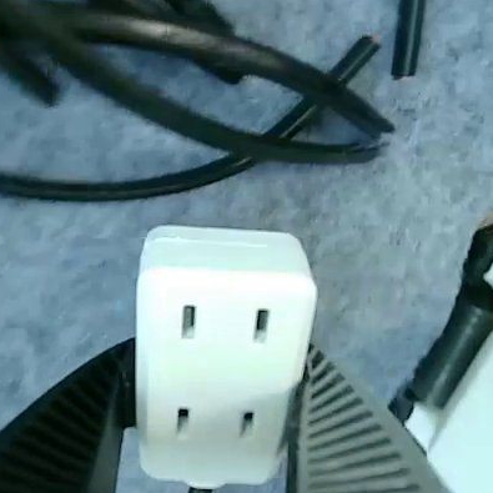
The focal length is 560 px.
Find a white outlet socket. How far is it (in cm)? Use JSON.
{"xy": [221, 341], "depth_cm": 10.4}
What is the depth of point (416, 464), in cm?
8.9
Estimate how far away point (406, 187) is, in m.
0.137
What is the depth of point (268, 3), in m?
0.108
